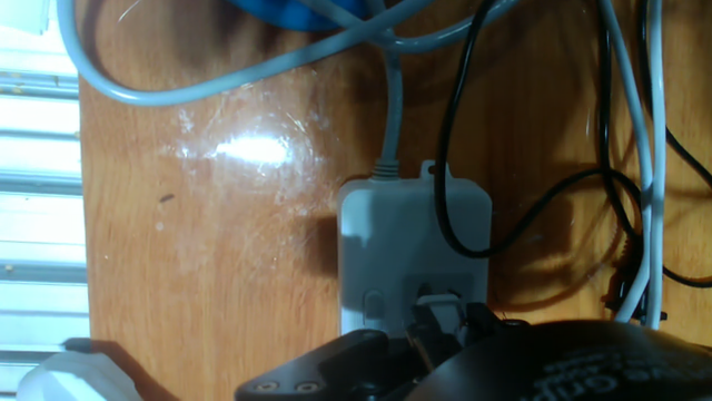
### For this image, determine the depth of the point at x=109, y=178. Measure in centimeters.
Its depth is about 24.3 centimeters.

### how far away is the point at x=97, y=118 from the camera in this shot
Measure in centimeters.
Roughly 23.7 centimeters.

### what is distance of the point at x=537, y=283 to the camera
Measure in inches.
The point at x=537, y=283 sits about 10.8 inches away.

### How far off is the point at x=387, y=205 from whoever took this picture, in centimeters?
Depth: 22.9 centimeters.

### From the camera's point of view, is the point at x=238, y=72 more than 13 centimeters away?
yes

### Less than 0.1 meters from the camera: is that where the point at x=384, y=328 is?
no

